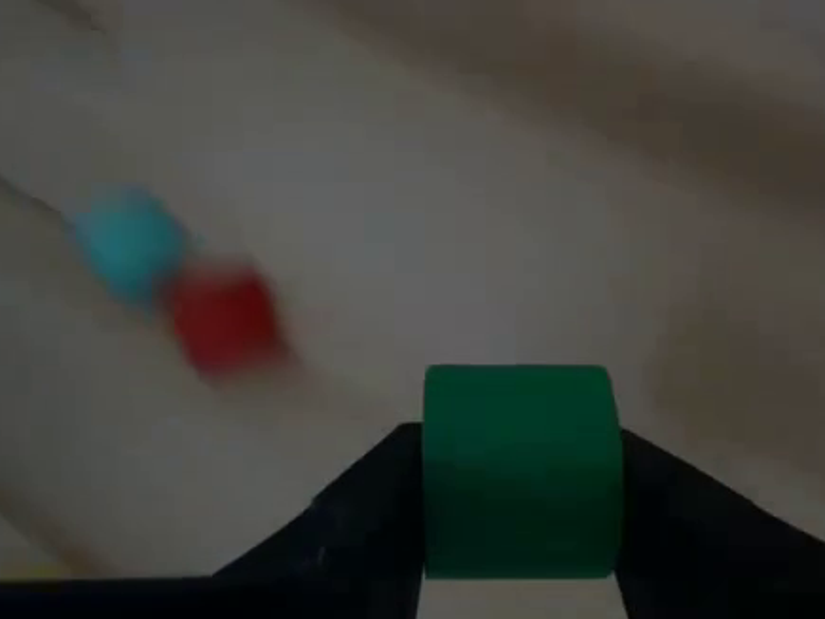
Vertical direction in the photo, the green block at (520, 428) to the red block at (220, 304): up.
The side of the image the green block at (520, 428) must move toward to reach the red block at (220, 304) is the left.
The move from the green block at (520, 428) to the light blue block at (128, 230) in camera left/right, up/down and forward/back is 129 millimeters to the left, 54 millimeters up and 134 millimeters forward.
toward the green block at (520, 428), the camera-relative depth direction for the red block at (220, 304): closer
